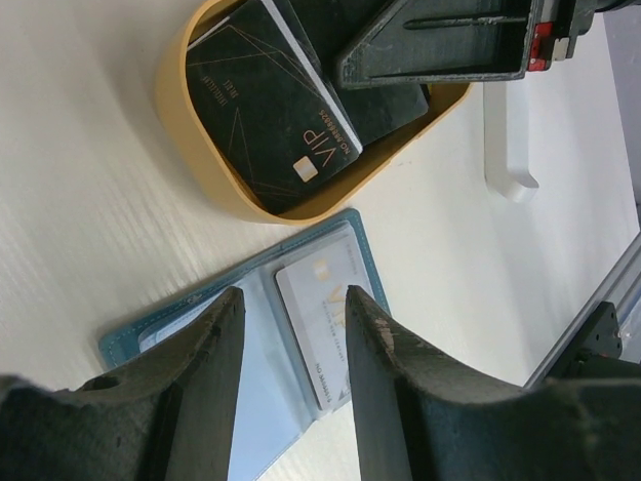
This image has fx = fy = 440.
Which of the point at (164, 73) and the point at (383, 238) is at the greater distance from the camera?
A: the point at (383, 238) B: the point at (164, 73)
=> A
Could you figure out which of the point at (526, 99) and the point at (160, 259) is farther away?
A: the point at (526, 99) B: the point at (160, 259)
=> A
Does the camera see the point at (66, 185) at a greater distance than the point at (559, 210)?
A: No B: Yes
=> A
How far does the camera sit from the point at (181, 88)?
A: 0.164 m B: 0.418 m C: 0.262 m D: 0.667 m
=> A
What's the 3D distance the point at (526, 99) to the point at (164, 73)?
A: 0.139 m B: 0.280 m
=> B
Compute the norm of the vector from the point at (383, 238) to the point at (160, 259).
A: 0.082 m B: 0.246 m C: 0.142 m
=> C
